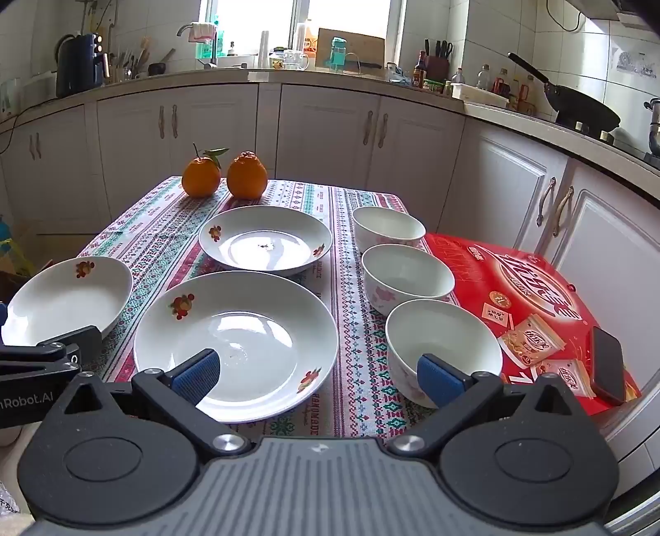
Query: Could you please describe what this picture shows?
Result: A gripper faces a kitchen table with a patterned cloth, holding white plates and bowls, two oranges, a red package and a dark phone, with cabinets and a countertop behind.
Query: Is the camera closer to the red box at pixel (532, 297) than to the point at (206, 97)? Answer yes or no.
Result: Yes
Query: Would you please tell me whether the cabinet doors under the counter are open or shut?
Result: The cabinet doors are shut.
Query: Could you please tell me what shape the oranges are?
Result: The oranges are round.
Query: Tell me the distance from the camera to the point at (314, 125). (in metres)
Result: 1.066 meters
